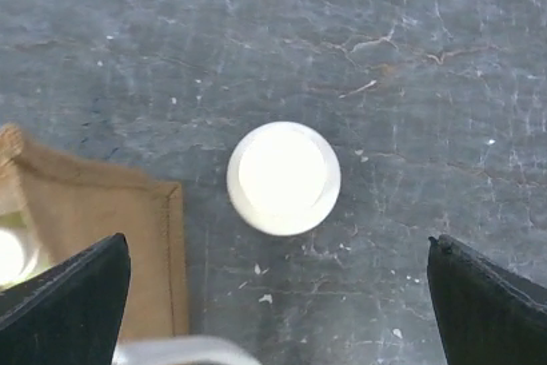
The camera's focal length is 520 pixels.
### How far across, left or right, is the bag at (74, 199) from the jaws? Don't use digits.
four inches left

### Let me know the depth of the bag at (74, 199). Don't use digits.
nine inches

